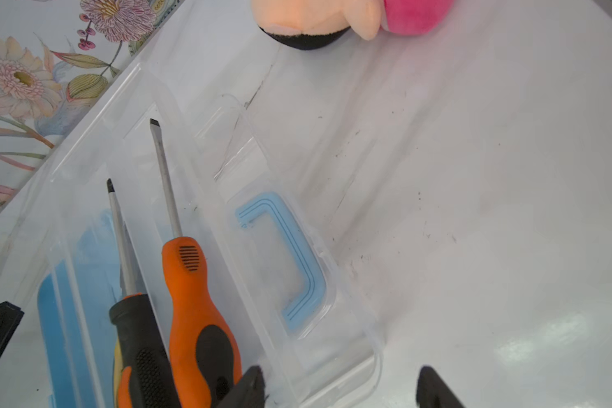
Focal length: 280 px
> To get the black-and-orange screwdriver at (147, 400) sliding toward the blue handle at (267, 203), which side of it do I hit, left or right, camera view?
Left
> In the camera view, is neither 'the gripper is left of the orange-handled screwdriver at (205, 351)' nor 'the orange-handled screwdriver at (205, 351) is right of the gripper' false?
No
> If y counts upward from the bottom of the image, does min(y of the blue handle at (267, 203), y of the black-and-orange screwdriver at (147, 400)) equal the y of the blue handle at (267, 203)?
No
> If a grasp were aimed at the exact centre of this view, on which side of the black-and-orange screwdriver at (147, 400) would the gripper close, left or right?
Right
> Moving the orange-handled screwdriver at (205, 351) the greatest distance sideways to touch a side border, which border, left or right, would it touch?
Right
